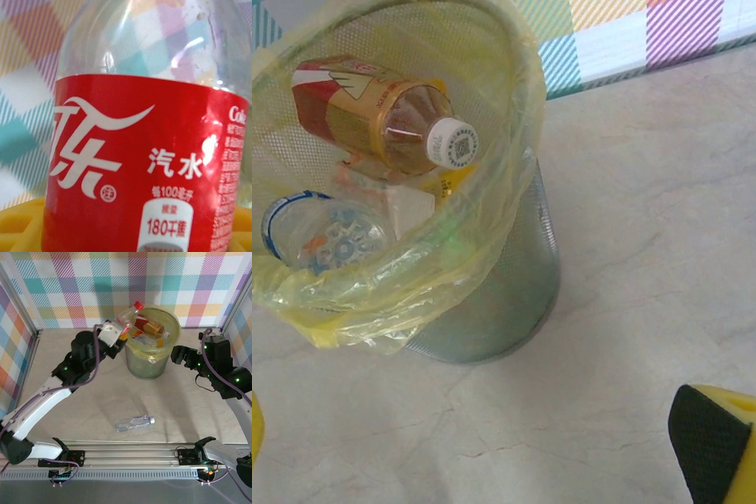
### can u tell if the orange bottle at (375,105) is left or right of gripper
left

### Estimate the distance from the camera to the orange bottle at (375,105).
0.272 m

